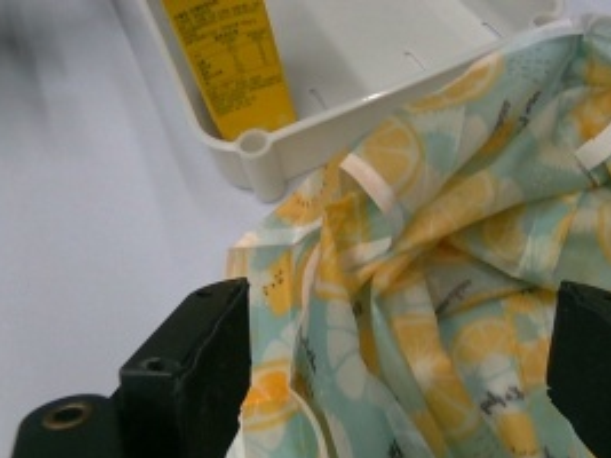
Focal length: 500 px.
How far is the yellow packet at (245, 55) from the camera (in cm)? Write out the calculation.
Real size ≈ 3.9 cm
Edges: (195, 72), (275, 46)
Size in pixels = √((275 − 195)² + (72 − 46)²) = 84 px
Distance from the camera = focal length × real size / size in pixels = 500 × 3.9 / 84 = 23.2 cm
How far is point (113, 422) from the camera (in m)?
0.063
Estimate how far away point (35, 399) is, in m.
0.218
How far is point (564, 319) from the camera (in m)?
0.093
